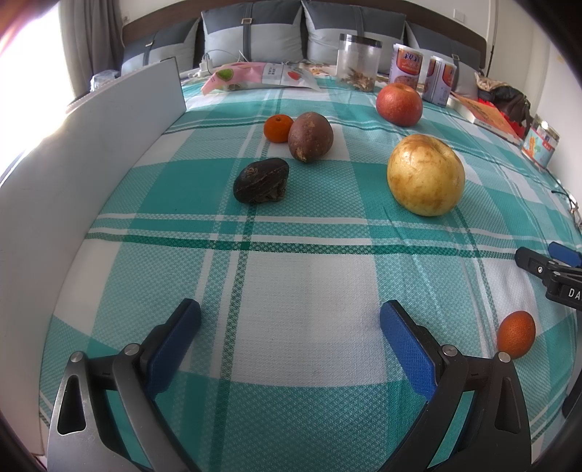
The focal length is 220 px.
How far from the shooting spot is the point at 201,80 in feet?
2.463

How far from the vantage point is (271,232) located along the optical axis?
143 millimetres

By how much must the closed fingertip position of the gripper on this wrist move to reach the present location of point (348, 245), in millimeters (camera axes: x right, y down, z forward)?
(37, -31, 5)

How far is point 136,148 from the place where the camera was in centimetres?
20.2

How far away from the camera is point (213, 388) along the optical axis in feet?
0.285

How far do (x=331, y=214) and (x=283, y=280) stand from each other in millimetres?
59

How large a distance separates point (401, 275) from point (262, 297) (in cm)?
8.2

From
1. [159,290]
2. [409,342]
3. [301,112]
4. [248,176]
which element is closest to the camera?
[409,342]

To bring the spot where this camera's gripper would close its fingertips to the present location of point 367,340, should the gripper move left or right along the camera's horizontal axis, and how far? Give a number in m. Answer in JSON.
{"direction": "right", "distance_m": 0.040}

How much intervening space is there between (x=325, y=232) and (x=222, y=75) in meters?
0.368

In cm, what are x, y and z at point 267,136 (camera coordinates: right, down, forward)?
(-2.1, -10.4, 20.7)

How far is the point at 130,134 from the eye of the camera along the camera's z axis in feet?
0.604

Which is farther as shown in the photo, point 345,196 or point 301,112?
point 301,112

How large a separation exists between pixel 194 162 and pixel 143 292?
0.134 metres

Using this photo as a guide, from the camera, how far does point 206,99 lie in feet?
1.071

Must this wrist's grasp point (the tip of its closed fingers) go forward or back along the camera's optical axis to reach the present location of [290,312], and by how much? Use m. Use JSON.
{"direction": "back", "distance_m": 0.019}

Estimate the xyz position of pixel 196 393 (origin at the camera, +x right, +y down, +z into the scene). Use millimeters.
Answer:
(-45, 75, 85)

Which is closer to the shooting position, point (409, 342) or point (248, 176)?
point (409, 342)

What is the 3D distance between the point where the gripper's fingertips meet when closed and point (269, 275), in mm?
19

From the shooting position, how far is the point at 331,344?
10.1 cm

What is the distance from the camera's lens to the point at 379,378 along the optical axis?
0.088m

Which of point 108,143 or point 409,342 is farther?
point 108,143

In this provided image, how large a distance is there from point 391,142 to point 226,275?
0.724ft

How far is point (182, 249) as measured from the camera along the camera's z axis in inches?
5.33

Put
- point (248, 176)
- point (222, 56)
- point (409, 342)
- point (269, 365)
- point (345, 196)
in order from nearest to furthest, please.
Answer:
point (409, 342), point (269, 365), point (248, 176), point (345, 196), point (222, 56)

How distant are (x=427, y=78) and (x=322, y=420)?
1.944ft

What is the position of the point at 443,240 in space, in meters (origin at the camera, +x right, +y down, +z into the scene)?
(0.113, 0.000, 0.136)
